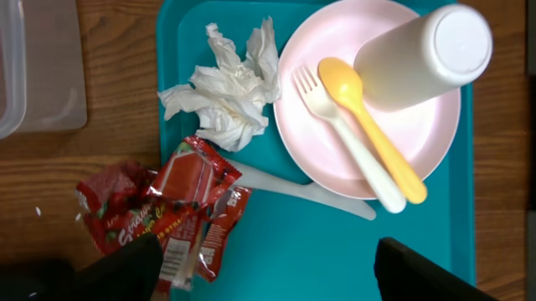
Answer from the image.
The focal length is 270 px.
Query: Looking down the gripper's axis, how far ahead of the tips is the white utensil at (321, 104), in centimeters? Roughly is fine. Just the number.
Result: 17
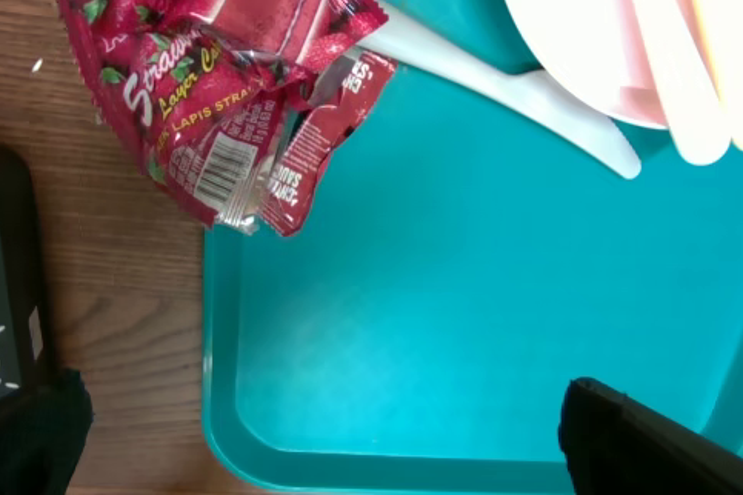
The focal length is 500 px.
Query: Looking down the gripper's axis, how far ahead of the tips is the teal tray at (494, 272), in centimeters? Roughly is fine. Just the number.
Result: 14
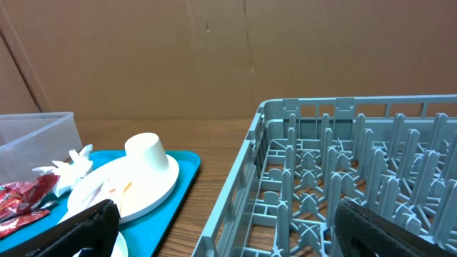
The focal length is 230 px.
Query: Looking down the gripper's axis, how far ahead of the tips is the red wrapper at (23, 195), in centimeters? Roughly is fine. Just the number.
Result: 22
